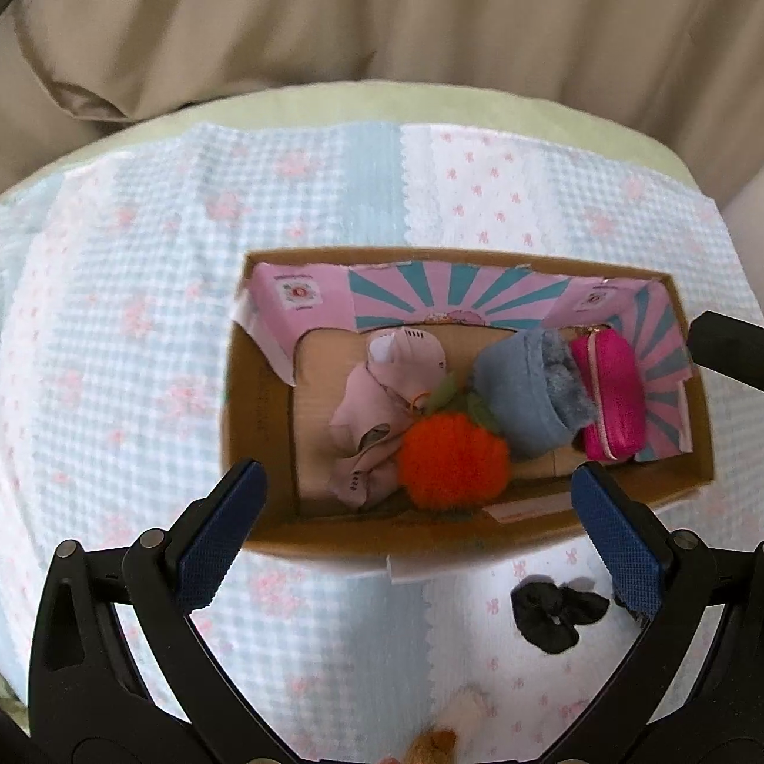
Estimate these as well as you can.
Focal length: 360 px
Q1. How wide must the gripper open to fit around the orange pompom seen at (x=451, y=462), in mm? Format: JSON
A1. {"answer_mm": 74}

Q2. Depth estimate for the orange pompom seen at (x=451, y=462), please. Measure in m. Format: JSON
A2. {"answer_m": 0.221}

